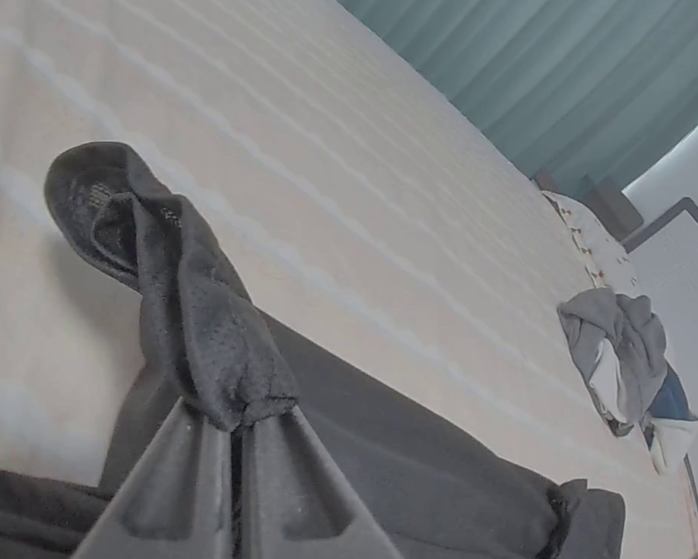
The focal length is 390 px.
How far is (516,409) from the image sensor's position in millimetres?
376

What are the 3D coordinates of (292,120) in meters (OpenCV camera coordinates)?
(-0.049, -0.146, 0.344)

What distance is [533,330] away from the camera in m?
0.523

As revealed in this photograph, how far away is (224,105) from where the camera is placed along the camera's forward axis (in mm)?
277

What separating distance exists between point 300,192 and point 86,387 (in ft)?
0.686

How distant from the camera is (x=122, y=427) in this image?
0.129 m

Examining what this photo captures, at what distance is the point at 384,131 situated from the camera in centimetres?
51.5

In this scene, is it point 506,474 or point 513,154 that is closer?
point 506,474

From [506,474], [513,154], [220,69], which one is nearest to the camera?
[506,474]

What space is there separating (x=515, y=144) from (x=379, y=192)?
1512 mm

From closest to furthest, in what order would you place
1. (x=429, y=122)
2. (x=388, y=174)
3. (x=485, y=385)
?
(x=485, y=385)
(x=388, y=174)
(x=429, y=122)

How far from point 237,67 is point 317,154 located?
11.7 cm

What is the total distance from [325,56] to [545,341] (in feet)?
1.691

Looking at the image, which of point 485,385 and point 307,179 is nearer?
point 307,179

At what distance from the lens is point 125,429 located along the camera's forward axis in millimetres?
128

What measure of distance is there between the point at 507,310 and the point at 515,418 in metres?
0.152

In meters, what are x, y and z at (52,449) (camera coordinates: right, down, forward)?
(-0.093, 0.064, 0.107)

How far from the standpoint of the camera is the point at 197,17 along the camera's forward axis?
0.326 metres

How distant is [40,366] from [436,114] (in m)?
0.931

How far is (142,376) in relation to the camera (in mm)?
148

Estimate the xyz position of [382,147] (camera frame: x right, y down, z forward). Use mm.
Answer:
(45, -157, 471)

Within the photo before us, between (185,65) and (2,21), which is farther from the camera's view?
(185,65)

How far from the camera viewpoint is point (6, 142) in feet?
0.420
